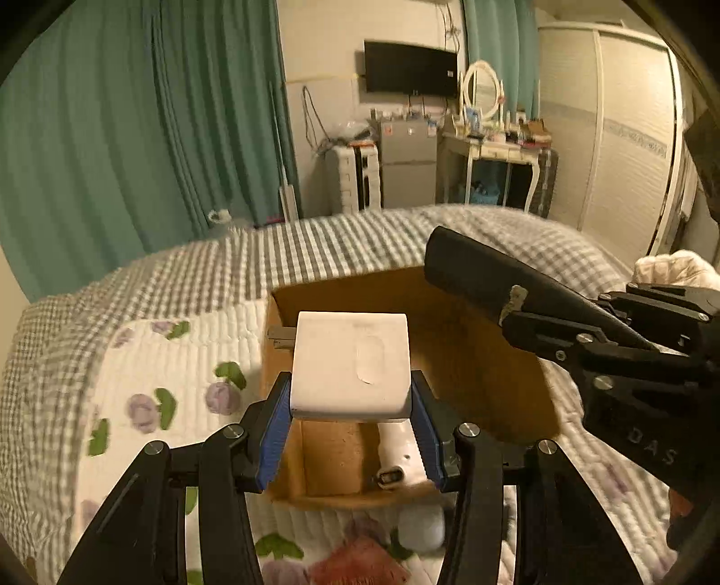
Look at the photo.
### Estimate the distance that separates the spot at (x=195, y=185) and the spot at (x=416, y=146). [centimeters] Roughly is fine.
164

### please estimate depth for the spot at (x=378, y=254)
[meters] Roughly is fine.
0.45

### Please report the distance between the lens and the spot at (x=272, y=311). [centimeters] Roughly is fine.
24

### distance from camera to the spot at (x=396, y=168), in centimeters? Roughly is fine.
163

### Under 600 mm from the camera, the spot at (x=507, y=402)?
Yes

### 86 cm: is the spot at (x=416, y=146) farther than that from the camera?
Yes

